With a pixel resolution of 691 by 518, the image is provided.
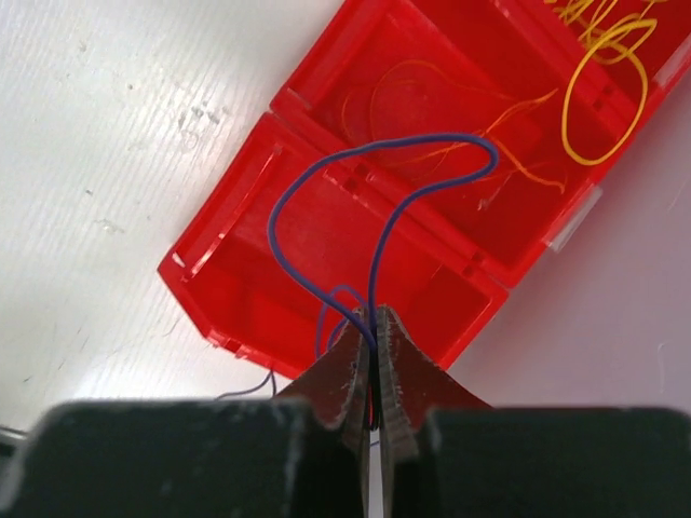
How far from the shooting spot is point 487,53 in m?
0.28

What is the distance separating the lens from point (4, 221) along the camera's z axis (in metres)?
0.30

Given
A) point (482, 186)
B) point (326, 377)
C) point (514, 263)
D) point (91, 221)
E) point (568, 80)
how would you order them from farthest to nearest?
point (482, 186), point (91, 221), point (514, 263), point (568, 80), point (326, 377)

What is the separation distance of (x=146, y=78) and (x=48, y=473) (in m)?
0.30

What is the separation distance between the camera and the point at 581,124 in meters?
0.27

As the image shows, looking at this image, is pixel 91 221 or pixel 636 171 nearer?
pixel 636 171

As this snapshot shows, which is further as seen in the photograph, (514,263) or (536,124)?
(536,124)

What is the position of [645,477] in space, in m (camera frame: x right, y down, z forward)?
(0.019, 0.014, 0.029)

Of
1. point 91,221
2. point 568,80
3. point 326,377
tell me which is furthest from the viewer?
point 91,221

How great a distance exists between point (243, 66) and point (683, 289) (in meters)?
0.28

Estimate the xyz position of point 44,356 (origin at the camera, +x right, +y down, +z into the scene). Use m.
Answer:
(-0.206, 0.067, 0.332)

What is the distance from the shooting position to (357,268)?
0.34 meters

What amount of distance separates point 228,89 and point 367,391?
10.22 inches

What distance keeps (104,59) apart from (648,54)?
324mm

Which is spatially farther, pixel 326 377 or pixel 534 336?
pixel 534 336

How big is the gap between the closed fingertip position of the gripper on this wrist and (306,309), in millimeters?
203

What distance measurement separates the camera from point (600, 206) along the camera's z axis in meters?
0.30

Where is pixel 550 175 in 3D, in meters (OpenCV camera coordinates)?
(0.134, -0.055, 0.297)

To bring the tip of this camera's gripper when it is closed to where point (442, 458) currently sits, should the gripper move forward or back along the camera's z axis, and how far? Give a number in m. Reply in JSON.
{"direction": "back", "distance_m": 0.118}

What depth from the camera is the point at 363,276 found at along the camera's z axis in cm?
34.5

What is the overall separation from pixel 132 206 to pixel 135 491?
0.31 m

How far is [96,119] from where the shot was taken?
291 millimetres

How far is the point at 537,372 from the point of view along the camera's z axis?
0.937 ft

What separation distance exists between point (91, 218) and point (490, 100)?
277 mm

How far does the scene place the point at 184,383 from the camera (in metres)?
0.35

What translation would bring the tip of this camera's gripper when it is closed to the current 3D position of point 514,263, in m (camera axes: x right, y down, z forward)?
(0.095, -0.016, 0.131)

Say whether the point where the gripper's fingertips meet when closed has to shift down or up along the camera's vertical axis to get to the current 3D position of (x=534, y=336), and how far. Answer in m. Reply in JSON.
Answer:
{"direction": "down", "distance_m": 0.032}
